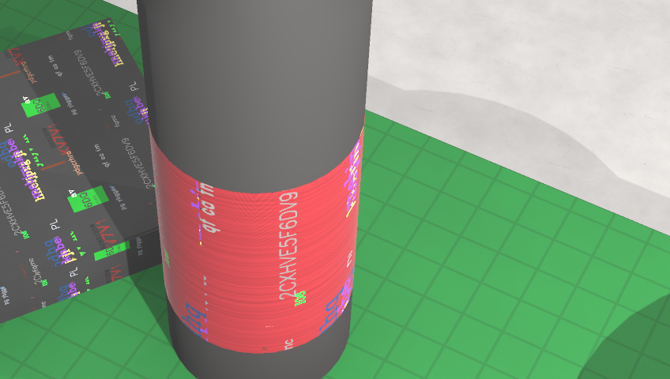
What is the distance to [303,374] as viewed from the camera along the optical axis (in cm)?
70.2

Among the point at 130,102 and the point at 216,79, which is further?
the point at 130,102

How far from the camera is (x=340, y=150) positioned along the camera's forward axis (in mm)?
591

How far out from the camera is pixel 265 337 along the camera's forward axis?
2.189 ft

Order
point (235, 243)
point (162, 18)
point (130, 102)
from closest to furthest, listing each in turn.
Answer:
1. point (162, 18)
2. point (235, 243)
3. point (130, 102)

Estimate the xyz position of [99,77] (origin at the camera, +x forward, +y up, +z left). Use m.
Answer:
(0.793, 0.059, 0.124)

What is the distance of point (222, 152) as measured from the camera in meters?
0.570

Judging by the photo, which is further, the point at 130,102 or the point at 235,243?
the point at 130,102

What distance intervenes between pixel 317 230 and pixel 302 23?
120 millimetres

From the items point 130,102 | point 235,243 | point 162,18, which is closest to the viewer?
point 162,18

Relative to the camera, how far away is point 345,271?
0.668 meters

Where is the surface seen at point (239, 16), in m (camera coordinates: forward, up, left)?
(0.521, 0.060, 0.033)

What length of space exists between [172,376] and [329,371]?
0.074m

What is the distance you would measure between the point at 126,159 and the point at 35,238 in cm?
6.4

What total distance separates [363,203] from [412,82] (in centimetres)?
130.6

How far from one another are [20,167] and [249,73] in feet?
0.836

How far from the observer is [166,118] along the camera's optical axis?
1.887ft

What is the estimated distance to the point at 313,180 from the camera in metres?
0.591

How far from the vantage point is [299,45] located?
52.9cm

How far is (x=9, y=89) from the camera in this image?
0.786 m

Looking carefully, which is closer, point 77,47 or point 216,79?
point 216,79

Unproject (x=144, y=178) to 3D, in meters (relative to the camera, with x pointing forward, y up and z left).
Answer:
(0.751, 0.005, 0.095)

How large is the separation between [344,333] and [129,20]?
25.1cm
